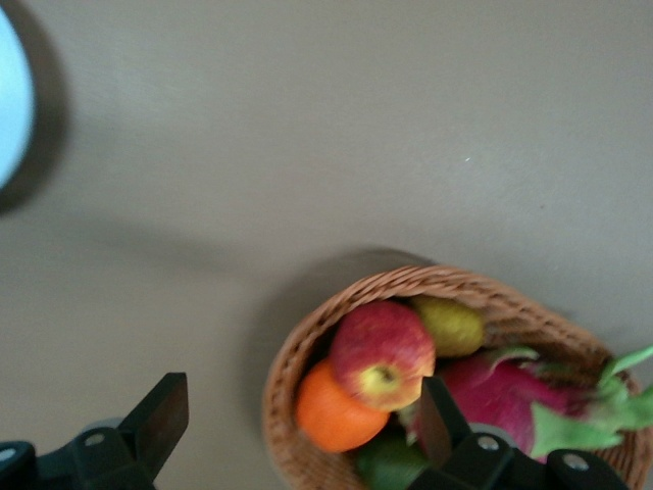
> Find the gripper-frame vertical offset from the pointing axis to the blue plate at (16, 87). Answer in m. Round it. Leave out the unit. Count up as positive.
0.17
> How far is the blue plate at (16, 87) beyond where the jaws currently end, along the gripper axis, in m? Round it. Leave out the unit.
0.13
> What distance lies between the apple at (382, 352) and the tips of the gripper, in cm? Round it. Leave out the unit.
10
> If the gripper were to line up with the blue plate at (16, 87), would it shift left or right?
left
